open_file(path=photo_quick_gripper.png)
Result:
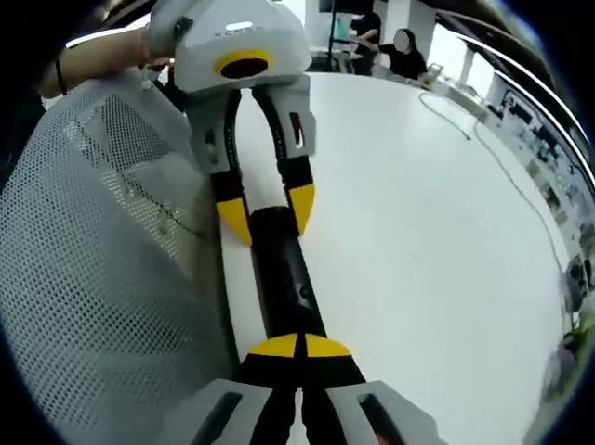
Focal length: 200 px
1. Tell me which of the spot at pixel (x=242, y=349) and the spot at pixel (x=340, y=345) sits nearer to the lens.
The spot at pixel (x=340, y=345)
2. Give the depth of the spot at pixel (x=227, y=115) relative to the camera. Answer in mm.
Around 112 mm
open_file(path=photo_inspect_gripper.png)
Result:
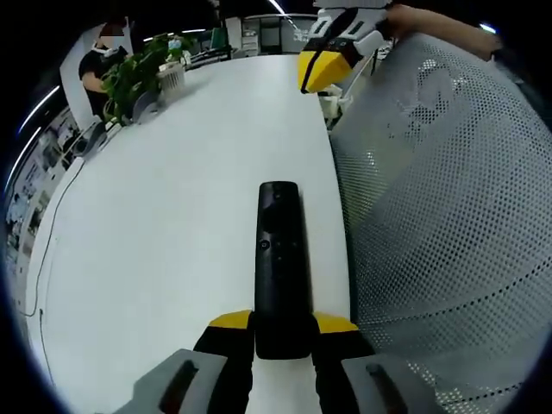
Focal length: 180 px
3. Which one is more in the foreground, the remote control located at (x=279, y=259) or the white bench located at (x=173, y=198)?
The remote control
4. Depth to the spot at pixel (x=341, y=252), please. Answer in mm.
Around 150 mm
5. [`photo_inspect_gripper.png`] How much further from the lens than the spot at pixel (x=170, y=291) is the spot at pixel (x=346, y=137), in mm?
Around 78 mm
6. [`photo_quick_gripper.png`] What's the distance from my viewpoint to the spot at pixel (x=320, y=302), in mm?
Around 151 mm
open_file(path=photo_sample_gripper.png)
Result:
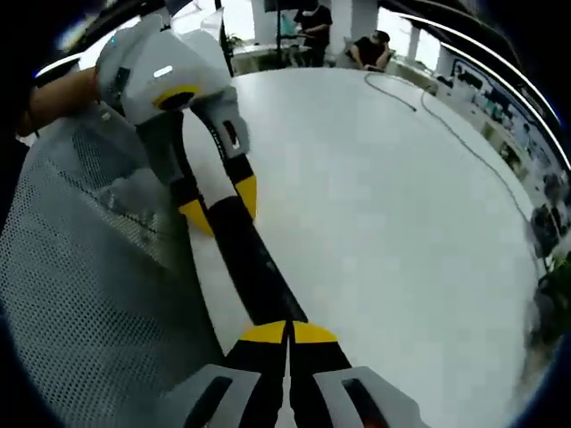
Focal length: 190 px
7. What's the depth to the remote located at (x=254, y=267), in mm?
Around 160 mm
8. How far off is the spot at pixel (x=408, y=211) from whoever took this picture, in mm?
Around 202 mm
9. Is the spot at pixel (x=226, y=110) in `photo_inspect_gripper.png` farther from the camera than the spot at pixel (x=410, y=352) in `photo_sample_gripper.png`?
Yes
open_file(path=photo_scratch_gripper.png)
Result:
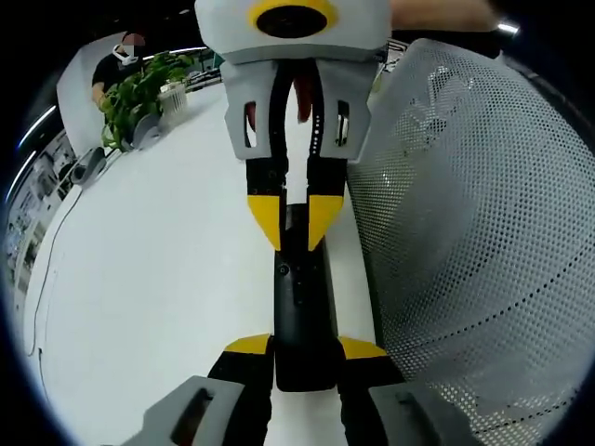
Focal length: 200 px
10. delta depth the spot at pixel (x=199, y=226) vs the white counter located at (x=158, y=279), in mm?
Around 36 mm
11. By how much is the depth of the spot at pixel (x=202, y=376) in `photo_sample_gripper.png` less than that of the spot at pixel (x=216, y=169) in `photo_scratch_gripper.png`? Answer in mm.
199 mm
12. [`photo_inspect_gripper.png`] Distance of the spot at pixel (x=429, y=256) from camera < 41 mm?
No
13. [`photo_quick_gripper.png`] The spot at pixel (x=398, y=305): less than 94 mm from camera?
No
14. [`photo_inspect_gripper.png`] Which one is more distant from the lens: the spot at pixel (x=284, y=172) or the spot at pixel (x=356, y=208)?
The spot at pixel (x=284, y=172)
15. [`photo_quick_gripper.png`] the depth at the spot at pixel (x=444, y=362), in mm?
Around 115 mm
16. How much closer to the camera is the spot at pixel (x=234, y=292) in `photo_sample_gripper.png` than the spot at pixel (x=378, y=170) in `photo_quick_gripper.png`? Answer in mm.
72 mm
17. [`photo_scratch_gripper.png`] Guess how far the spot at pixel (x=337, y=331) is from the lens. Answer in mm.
Around 127 mm
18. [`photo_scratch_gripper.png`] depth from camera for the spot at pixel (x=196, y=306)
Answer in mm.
Around 135 mm
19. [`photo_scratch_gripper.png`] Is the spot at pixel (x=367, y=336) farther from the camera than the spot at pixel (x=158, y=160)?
No
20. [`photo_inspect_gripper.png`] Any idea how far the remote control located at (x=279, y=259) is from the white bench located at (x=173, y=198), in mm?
Around 151 mm
